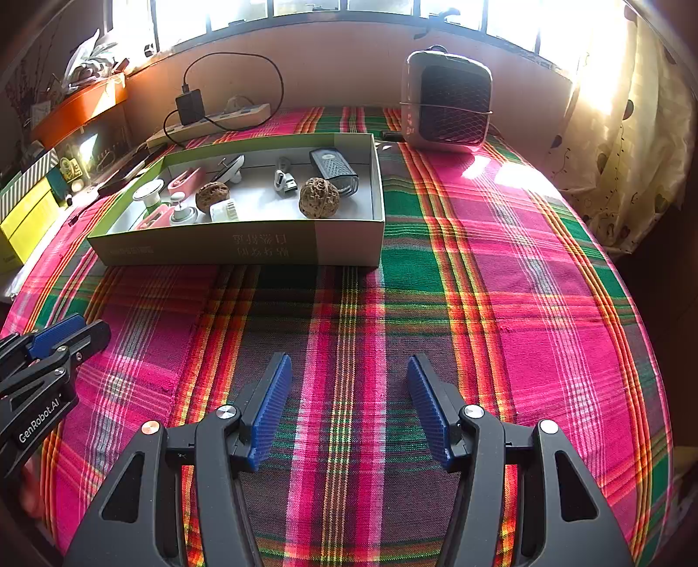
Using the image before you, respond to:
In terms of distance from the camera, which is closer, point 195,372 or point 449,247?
point 195,372

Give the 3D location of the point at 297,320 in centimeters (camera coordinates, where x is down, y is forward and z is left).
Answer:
(1.5, 14.3, 2.7)

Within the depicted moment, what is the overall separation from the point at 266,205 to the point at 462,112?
248 mm

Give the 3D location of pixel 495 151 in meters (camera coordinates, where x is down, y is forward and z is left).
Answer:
(-0.218, 0.328, -0.230)

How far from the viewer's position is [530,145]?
463 mm

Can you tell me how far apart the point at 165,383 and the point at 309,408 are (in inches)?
3.20

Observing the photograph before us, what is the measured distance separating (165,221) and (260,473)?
20.0cm

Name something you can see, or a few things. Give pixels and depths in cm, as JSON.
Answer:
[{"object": "heater", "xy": [447, 101], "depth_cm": 23.4}, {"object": "dark remote", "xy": [333, 167], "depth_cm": 20.1}]

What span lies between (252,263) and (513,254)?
0.624ft

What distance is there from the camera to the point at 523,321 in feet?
0.461

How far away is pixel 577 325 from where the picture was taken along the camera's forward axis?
13.6 centimetres

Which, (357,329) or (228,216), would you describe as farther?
(228,216)

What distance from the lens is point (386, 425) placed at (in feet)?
0.357

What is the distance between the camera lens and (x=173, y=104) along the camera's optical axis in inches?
15.69

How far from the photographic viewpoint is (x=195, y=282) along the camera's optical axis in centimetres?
15.9

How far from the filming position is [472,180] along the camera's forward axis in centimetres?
25.0

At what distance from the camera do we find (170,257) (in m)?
0.161

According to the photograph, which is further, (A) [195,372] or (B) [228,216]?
(B) [228,216]
